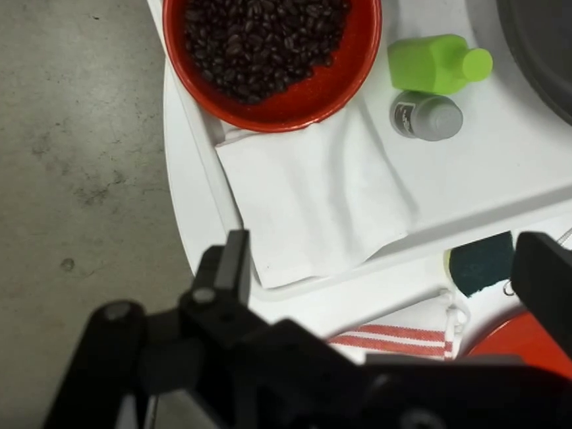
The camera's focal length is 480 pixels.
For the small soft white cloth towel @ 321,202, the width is 0.143m.
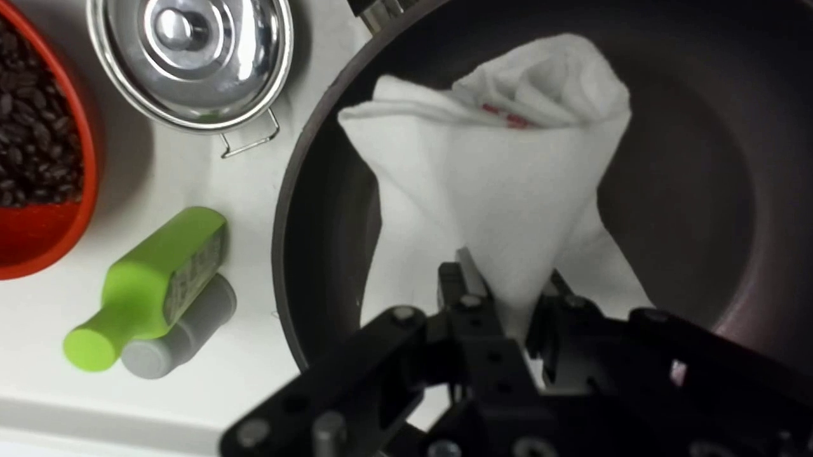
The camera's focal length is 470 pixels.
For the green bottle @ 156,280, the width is 0.042m.
